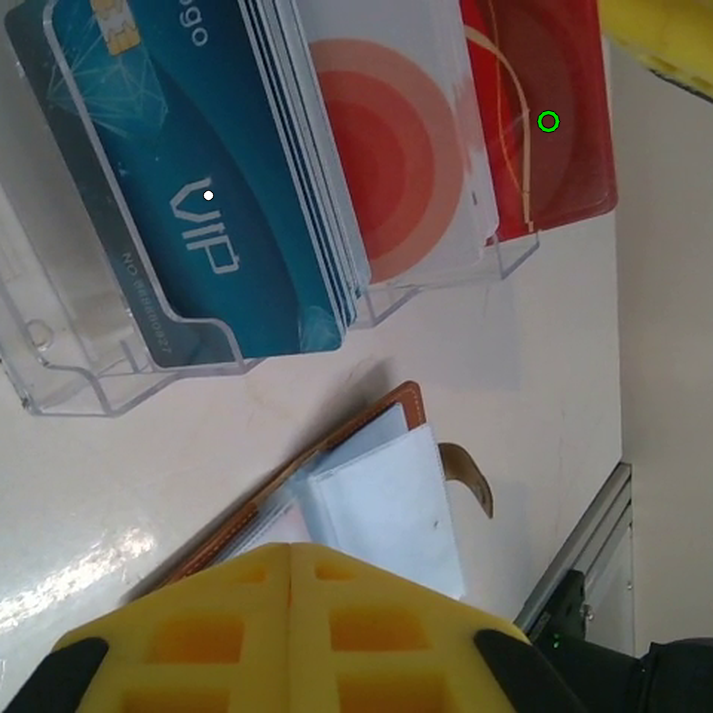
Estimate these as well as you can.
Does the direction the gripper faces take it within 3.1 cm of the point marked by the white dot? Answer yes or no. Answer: no
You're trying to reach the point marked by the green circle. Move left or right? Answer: right
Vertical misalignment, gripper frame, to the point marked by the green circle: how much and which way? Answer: up 6.3 cm
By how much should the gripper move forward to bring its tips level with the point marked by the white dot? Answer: 5.6 cm
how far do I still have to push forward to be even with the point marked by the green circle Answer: 7.4 cm
